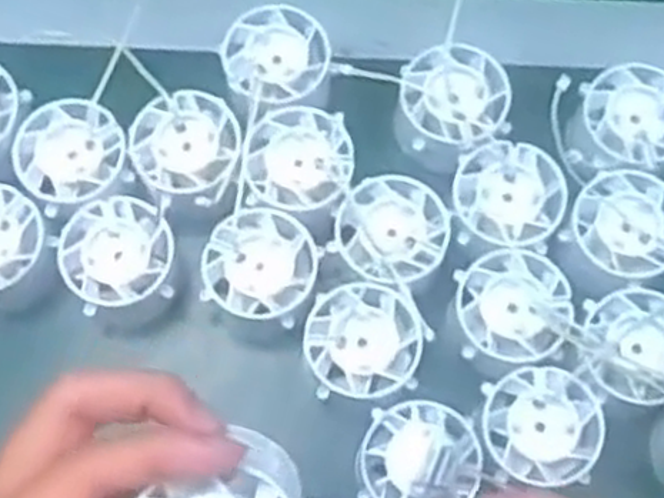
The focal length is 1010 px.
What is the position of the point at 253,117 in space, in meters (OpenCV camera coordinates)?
(-0.035, -0.059, 0.451)

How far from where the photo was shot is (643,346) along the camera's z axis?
1.415 ft

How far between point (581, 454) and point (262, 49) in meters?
0.23

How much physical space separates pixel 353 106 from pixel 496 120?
0.07 meters

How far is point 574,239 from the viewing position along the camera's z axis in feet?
1.46

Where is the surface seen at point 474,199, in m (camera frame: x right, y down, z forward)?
(0.063, -0.022, 0.447)

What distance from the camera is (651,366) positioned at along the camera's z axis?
0.43 meters

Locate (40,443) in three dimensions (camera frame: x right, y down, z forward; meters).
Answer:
(-0.084, 0.056, 0.289)

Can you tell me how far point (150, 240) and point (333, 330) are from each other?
8.9cm

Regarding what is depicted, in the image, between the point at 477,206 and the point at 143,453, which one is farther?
the point at 477,206

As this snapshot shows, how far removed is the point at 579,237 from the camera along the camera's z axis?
44.4cm

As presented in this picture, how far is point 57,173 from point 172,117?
0.186 feet

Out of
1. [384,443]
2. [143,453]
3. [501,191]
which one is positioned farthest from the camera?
[501,191]

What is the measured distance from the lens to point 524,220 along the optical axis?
0.45 m

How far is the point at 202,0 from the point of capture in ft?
1.56

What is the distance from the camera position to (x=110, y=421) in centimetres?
29.0

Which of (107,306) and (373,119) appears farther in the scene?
(373,119)

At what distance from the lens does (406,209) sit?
44.7 cm

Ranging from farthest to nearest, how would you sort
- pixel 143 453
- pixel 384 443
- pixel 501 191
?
pixel 501 191 > pixel 384 443 > pixel 143 453

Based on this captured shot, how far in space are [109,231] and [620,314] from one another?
224 mm

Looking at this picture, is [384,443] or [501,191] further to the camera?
[501,191]

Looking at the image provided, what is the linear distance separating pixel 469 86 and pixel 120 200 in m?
0.17

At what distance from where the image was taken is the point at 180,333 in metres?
0.46
